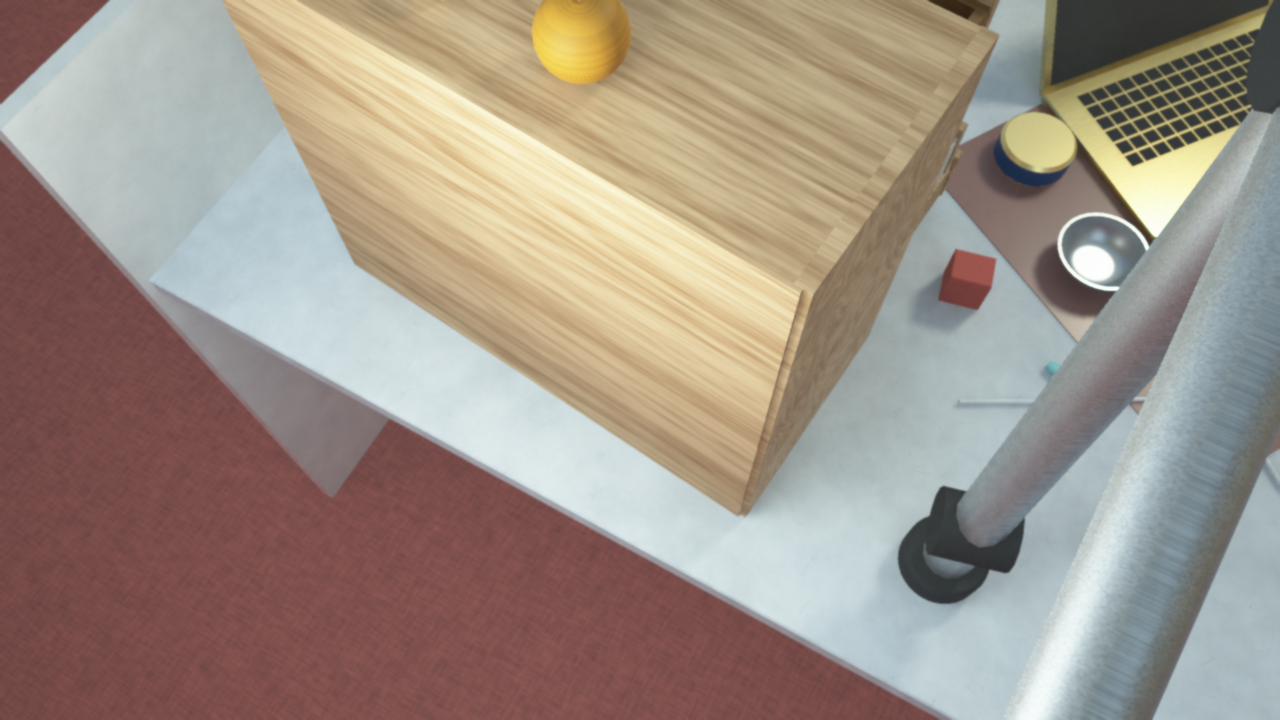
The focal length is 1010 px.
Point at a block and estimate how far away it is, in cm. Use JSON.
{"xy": [967, 279], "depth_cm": 104.2}
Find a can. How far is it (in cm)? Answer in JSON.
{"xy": [1035, 149], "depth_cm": 113.0}
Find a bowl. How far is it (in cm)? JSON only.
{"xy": [1100, 250], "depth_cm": 110.9}
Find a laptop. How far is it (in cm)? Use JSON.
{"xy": [1149, 91], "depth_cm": 119.3}
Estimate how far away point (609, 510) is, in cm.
98.9
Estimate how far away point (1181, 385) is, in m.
0.384
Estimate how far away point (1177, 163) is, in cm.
114.9
